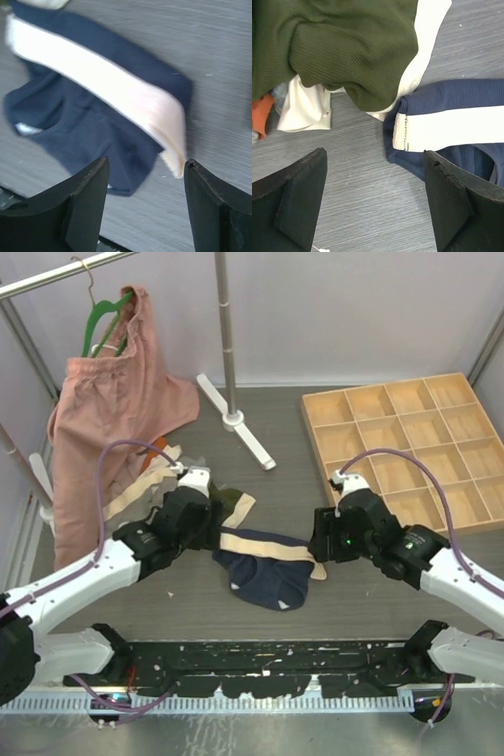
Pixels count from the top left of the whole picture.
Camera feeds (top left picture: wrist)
Distance from the fingertips to the navy underwear at column 84, row 108: 6.0 in.
